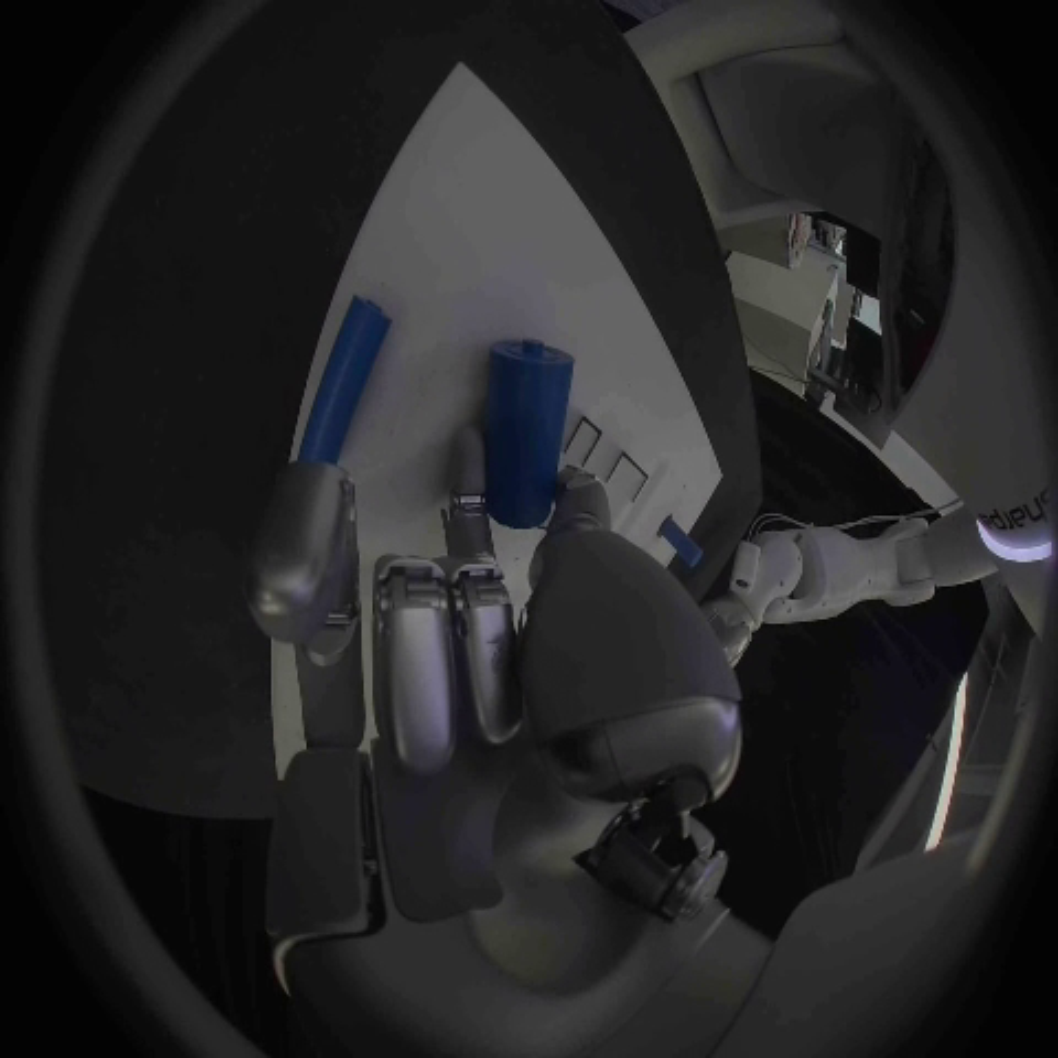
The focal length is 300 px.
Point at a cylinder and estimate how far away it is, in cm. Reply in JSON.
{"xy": [519, 422], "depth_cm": 10.7}
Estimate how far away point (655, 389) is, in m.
0.183
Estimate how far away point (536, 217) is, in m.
0.098
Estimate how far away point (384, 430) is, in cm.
11.0
